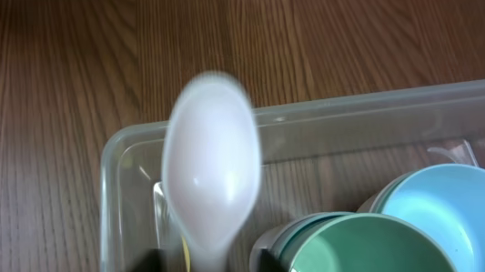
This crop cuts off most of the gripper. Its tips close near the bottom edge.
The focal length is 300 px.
[request] Which way should I jog the tool to line it up with the container at [338, 176], left or right?
[reply] Right
[request] Give me the depth of the container at [338, 176]. Measure in mm.
[reply] 259mm
